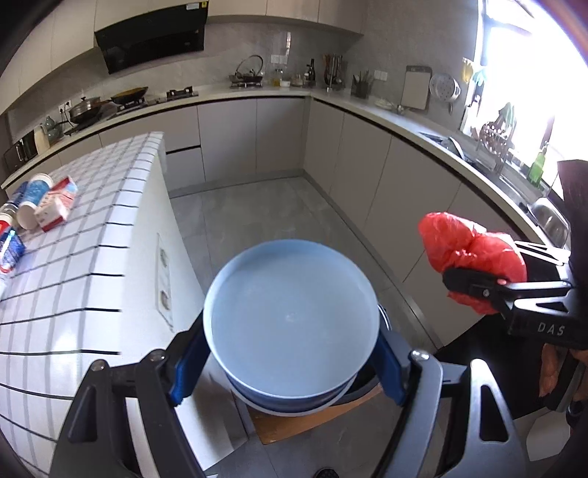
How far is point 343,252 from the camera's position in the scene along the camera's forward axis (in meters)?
1.406

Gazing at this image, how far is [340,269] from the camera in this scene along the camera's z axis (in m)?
0.095

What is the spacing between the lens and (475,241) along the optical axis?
0.381ft

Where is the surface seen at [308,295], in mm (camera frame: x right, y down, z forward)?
(9, 18, 88)

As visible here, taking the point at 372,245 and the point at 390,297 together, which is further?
the point at 372,245

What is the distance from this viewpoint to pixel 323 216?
164.4 centimetres

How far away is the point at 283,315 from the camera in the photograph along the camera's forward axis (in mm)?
83

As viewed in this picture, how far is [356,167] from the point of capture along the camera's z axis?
1272mm

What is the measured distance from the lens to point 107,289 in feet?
0.500

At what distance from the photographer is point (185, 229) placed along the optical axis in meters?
1.446

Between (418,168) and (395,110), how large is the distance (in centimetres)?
71.1

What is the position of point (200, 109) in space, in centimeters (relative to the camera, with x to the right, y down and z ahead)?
(-59.8, -99.2, 125.8)

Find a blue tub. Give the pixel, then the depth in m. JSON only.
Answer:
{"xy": [292, 324], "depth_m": 0.081}

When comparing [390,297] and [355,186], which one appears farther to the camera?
[355,186]

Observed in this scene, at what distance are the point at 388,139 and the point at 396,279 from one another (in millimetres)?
774

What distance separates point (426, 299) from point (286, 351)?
118.4 centimetres

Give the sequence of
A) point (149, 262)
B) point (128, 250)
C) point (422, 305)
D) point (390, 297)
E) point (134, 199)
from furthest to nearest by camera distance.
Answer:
point (390, 297), point (422, 305), point (149, 262), point (134, 199), point (128, 250)

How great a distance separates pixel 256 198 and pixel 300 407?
174.8 cm
